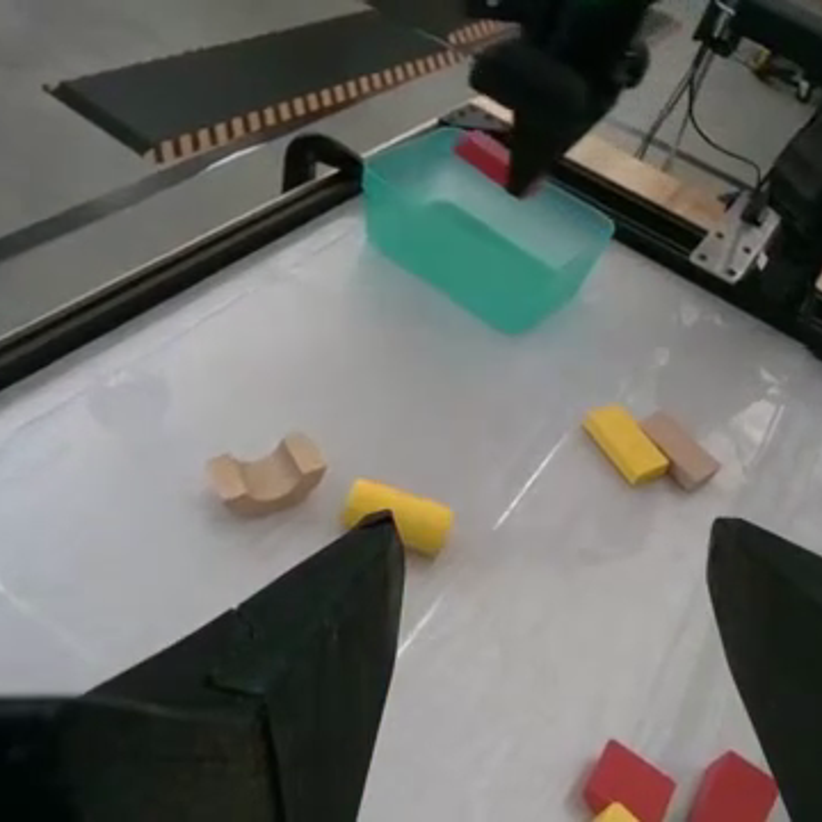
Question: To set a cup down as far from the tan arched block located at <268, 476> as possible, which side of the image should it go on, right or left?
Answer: right

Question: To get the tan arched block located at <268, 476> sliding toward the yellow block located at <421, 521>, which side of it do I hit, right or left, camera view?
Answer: left

